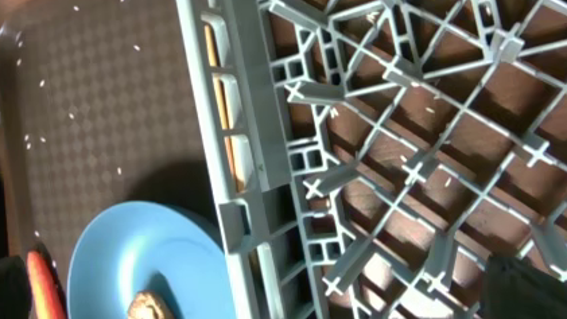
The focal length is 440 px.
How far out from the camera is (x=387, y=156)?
0.309 metres

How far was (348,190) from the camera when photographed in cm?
32.2

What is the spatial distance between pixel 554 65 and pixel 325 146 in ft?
0.481

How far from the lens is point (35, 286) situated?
0.450 meters

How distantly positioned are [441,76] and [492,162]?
0.063 metres

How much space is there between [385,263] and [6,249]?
431mm

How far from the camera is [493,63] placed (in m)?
0.262

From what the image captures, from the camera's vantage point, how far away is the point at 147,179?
1.299ft

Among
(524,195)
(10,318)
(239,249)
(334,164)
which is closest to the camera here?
(10,318)

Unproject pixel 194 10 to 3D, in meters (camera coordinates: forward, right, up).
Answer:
(0.253, -0.053, 0.089)

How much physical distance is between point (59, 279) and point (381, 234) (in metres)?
0.346

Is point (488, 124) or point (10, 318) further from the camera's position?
point (488, 124)

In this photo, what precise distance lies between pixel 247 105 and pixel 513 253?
192mm

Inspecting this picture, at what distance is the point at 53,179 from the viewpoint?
1.472 ft

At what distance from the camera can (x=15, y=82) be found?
46.0 cm

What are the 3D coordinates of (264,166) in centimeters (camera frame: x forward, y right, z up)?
(29.2, -1.3, -0.4)

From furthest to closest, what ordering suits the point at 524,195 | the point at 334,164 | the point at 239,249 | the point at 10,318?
the point at 334,164, the point at 524,195, the point at 239,249, the point at 10,318

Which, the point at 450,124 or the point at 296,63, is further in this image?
the point at 296,63

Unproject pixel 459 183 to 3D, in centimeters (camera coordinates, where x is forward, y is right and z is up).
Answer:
(29.3, 11.5, -1.5)

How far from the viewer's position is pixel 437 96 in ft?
0.919

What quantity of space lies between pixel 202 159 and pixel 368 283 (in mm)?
163

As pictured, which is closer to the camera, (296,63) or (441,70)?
(441,70)

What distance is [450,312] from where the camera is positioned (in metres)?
0.296
